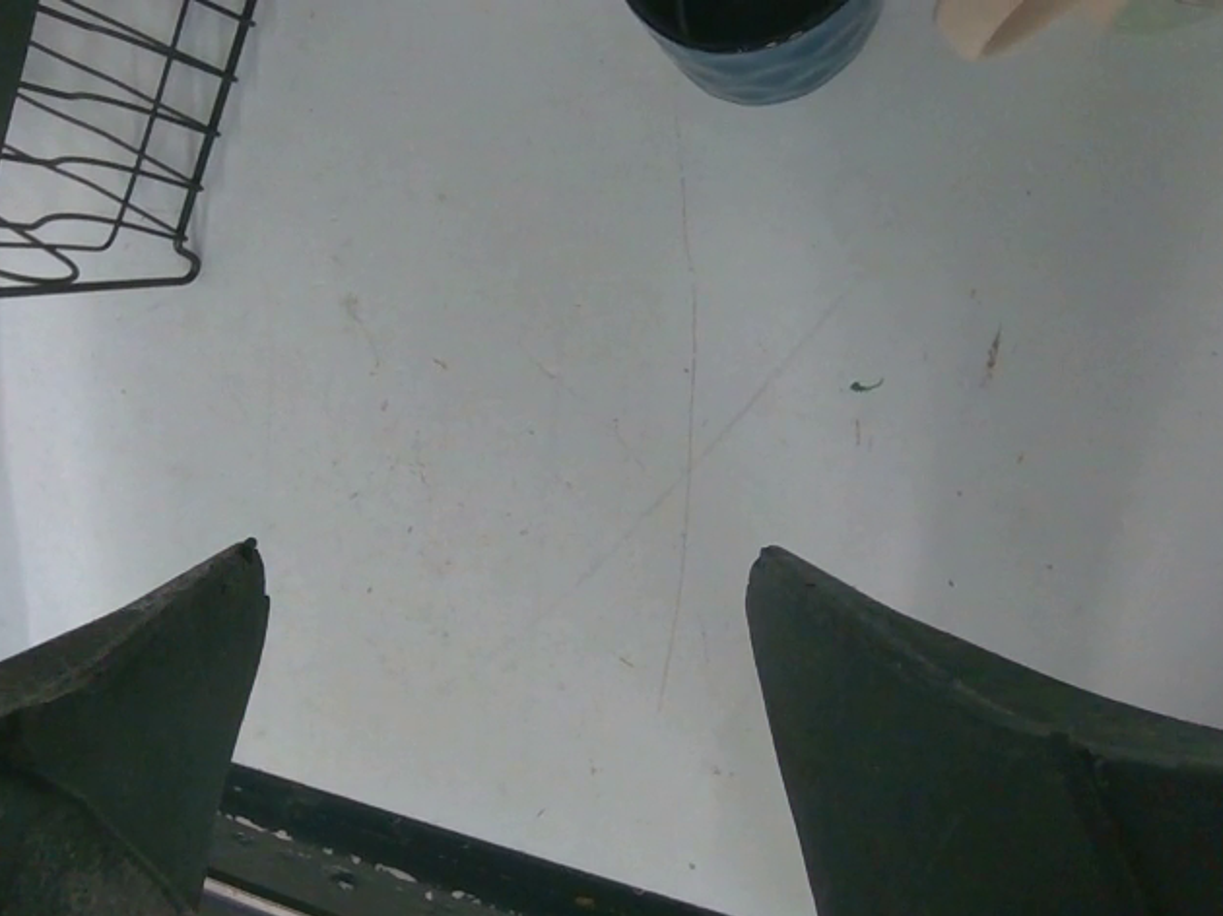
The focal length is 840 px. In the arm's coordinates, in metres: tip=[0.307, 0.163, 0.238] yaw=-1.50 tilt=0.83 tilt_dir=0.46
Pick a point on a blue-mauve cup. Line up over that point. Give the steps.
Blue-mauve cup: pixel (761, 49)
Spot straight below the gripper: (711, 438)
Error right in the image: about 0.025 m
Error up in the image: about 0.130 m
Image right, in the arm's axes = (cos(yaw), sin(yaw)) = (cos(-1.50), sin(-1.50)) = (0.071, -0.997)
Image up, in the arm's axes = (-sin(yaw), cos(yaw)) = (0.997, 0.071)
Move = error right * image right + error up * image up = 0.025 * (0.071, -0.997) + 0.130 * (0.997, 0.071) = (0.131, -0.016) m
Goal = tip + move = (0.307, 0.163) + (0.131, -0.016) = (0.438, 0.147) m
Distance to move = sqrt(0.131^2 + (-0.016)^2) = 0.132 m
Lined up to begin with (within 0.02 m)? 0.132 >= 0.02, so no
